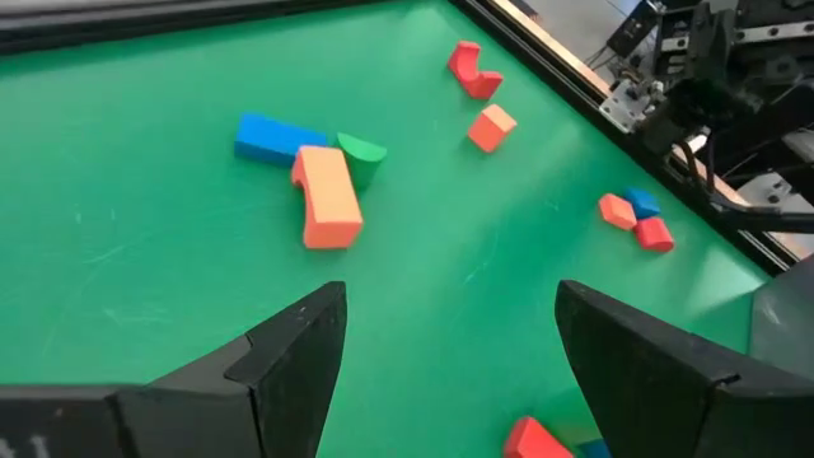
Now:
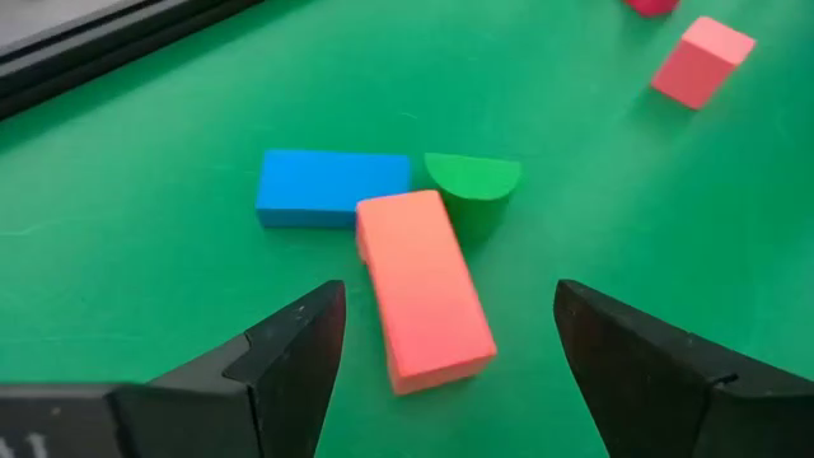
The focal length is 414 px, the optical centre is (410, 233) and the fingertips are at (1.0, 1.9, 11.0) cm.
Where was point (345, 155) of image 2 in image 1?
[291, 124]
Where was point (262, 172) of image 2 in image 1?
[240, 122]
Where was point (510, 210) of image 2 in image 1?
[378, 178]
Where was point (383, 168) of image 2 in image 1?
[311, 135]
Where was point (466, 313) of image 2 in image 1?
[350, 205]
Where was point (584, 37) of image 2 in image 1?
[438, 98]
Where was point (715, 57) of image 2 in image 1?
[496, 126]
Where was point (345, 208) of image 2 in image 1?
[287, 152]
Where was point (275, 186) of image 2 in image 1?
[248, 131]
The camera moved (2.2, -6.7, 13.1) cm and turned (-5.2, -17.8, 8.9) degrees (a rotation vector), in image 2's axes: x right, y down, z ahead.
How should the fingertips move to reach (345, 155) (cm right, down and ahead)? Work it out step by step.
Match in image 1: (291, 124)
Lens distortion: small
Corrected for the turn = (291, 124) rotated by (5.2, 17.8, -8.9) degrees = (403, 98)
Disparity in x = 403 - 345 = 58 px
Pixels from centre = 403 - 410 = -7 px
Depth = (focal length · move right - pixels from centre · move ahead) / disparity = (414 · 2.2 - (-7) · 13.1) / 58 = (910.8 - (-91.7)) / 58 = 1002.5 / 58 = 17.3 cm
Right of the camera = (x - centre x) · depth / focal length = (345 - 410) · 17.3 / 414 = -2.7 cm
Down from the camera = (y - centre y) · depth / focal length = (155 - 233) · 17.3 / 414 = -3.3 cm
Offset = (right, down, depth) - fingertips = (-2.7, -3.3, 17.3) - (1.0, 1.9, 11.0) = (-3.7, -5.2, 6.3) cm
Between the fingers? no
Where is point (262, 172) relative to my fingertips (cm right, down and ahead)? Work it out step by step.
Match in image 1: (240, 122)
Lens distortion: small
Corrected for the turn = (240, 122) rotated by (5.2, 17.8, -8.9) degrees = (358, 108)
Disparity in x = 358 - 262 = 96 px
Pixels from centre = 358 - 410 = -52 px
Depth = (focal length · move right - pixels from centre · move ahead) / disparity = (414 · 2.2 - (-52) · 13.1) / 96 = (910.8 - (-681.2)) / 96 = 1592 / 96 = 16.6 cm
Right of the camera = (x - centre x) · depth / focal length = (262 - 410) · 16.6 / 414 = -5.9 cm
Down from the camera = (y - centre y) · depth / focal length = (172 - 233) · 16.6 / 414 = -2.4 cm
Offset = (right, down, depth) - fingertips = (-5.9, -2.4, 16.6) - (1.0, 1.9, 11.0) = (-6.9, -4.3, 5.6) cm
Between the fingers? no
